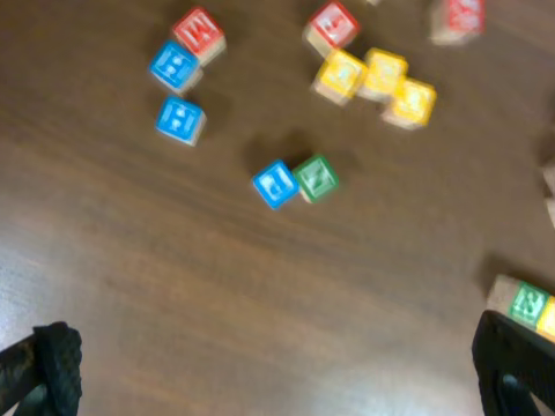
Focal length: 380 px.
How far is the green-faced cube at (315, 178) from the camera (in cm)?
31.8
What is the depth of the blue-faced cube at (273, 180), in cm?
32.0
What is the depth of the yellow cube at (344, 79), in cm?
32.3
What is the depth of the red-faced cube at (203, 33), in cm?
31.8
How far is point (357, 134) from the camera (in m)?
0.349
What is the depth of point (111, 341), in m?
0.350
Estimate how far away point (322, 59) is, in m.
0.344
